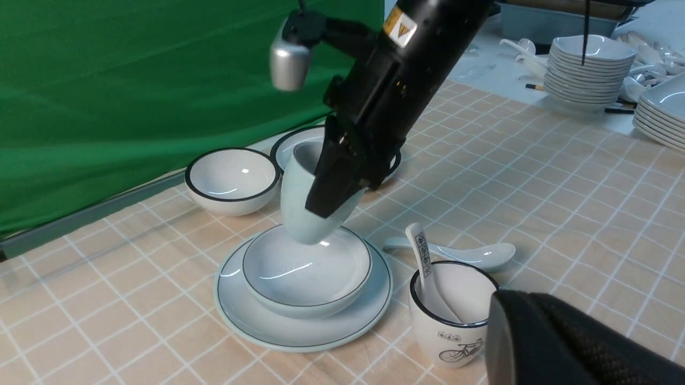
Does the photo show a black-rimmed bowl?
Yes.
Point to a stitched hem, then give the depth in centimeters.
Not in the image.
